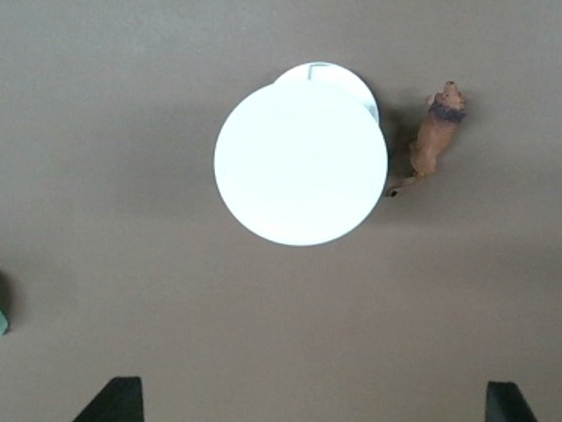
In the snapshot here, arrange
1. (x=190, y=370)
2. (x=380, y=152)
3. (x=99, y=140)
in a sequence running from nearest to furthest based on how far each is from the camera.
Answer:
(x=380, y=152), (x=99, y=140), (x=190, y=370)

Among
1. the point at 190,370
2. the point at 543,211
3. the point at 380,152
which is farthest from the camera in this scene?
the point at 190,370

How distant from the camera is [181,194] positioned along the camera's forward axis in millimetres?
641

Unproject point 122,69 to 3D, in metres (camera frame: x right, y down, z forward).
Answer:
(-0.162, -0.146, 0.619)

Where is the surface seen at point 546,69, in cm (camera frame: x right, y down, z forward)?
(26.8, -14.3, 55.7)

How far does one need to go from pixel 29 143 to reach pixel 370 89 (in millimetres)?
366

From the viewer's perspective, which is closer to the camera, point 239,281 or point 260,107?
point 260,107

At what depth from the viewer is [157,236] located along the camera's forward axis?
656 millimetres

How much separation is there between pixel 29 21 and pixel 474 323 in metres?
0.567

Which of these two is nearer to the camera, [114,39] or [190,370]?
[114,39]

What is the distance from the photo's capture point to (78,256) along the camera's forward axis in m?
0.674

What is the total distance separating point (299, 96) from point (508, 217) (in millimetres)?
315

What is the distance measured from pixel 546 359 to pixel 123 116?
0.530m

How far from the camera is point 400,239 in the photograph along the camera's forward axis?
617mm

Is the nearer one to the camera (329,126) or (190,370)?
(329,126)

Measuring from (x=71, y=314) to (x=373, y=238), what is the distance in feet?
1.156

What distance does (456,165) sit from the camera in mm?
591

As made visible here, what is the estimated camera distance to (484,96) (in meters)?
0.572

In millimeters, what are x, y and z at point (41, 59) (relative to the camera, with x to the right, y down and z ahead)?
(-246, -157, 629)

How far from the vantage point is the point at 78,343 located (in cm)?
69.8

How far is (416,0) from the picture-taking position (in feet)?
1.845

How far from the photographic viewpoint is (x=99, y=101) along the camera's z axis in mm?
630

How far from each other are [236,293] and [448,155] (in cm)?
27.5
